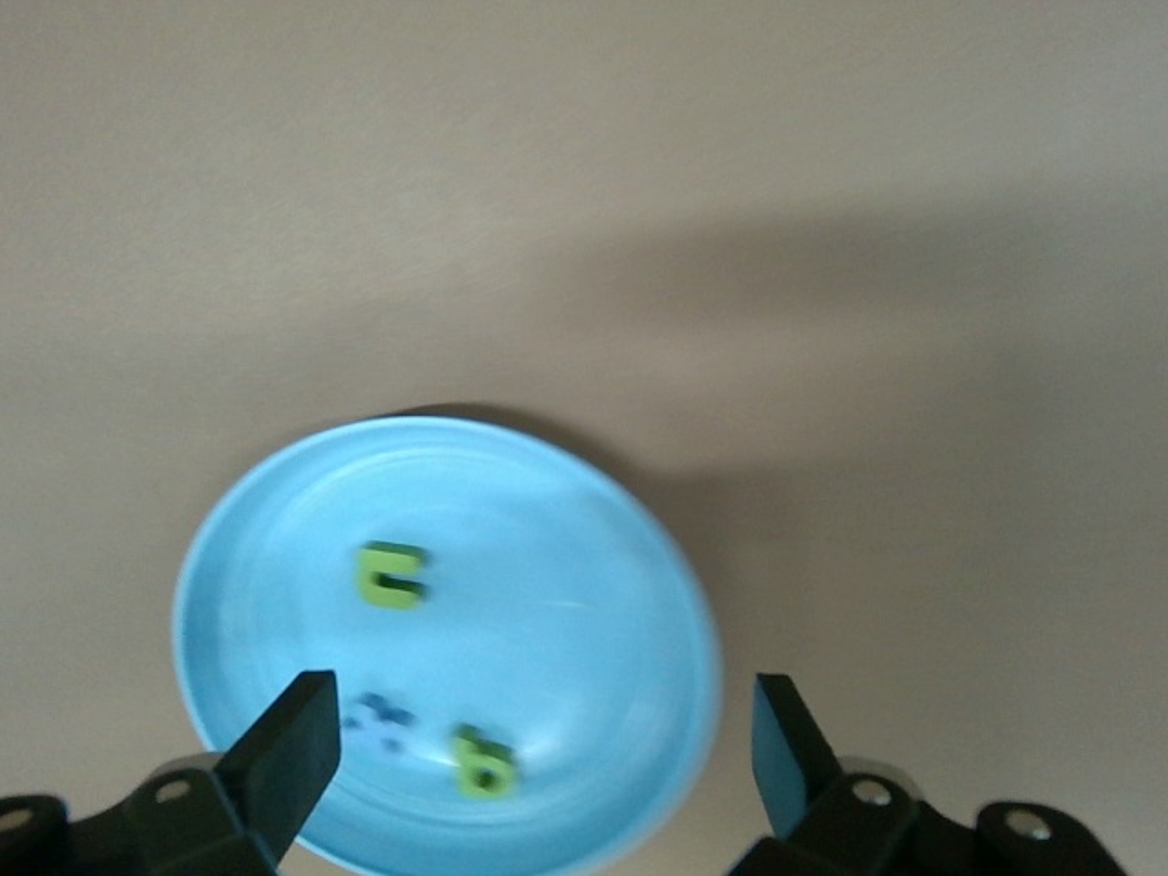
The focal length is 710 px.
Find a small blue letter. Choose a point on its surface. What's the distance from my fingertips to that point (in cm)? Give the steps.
Where the fingertips would meet: pixel (545, 713), depth: about 16.4 cm
Small blue letter: pixel (378, 723), depth: about 28.8 cm
Forward = object depth - fingertip depth = 28.8 - 16.4 = 12.4 cm
Right of the fingertips: about -7.6 cm
Down from the fingertips: about 5.2 cm
Straight-line distance = sqrt(forward^2 + right^2 + down^2) = sqrt(12.4^2 + (-7.6)^2 + 5.2^2) = 15.4 cm
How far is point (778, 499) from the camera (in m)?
0.259
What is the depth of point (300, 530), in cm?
26.6
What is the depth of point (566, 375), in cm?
25.1
